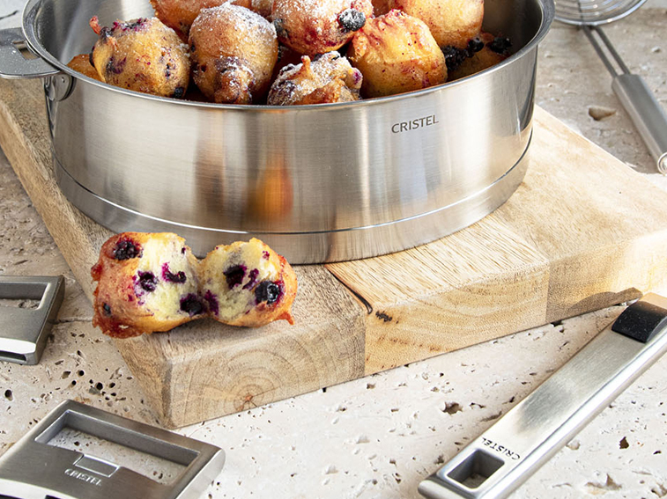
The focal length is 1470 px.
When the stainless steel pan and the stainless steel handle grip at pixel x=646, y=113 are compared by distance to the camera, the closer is the stainless steel pan.
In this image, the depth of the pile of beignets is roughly 658 millimeters.
